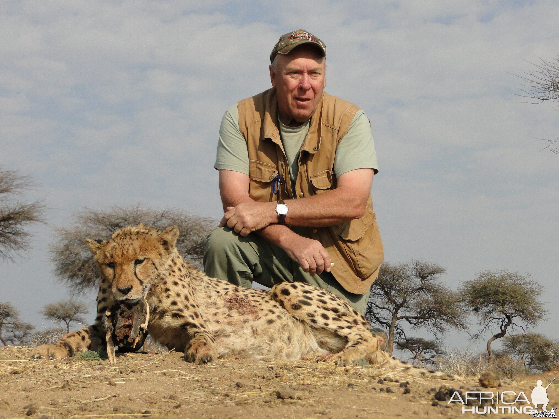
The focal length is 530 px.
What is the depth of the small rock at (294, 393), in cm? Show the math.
Edges: (276, 393), (309, 394)
Actual size ~ 14.2 cm
Apparent size = sqrt((309 - 276)**2 + (394 - 393)**2) = 33 px
Depth = focal length * actual size / apparent size = 530 * 14.2 / 33 = 228.1 cm
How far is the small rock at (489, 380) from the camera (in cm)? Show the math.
Edges: (478, 379), (500, 379)
Actual size ~ 10.3 cm
Apparent size = 500 - 478 = 22 px
Depth = focal length * actual size / apparent size = 530 * 10.3 / 22 = 248.1 cm
